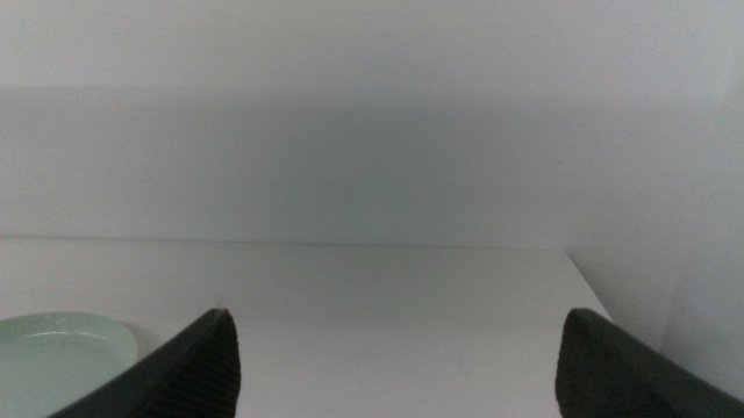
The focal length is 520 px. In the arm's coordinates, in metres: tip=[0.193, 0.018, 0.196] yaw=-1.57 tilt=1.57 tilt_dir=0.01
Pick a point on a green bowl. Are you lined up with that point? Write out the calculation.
Green bowl: at (58, 360)
Going straight down, the gripper lands: below the picture
Gap right in the picture ≈ -0.255 m
Gap up in the picture ≈ 0.259 m
Picture right, in the arm's axes = (cos(yaw), sin(yaw)) = (cos(-1.57), sin(-1.57)) = (0.001, -1.000)
Picture up, in the arm's axes = (-sin(yaw), cos(yaw)) = (1.000, 0.001)
Move = gap right * picture right + gap up * picture up = -0.255 * (0.001, -1.000) + 0.259 * (1.000, 0.001) = (0.259, 0.255) m
New position = tip + move = (0.193, 0.018) + (0.259, 0.255) = (0.452, 0.273) m
Distance to move = sqrt(0.259^2 + 0.255^2) = 0.363 m
Lined up (within 0.02 m)? 0.363 >= 0.02, so no
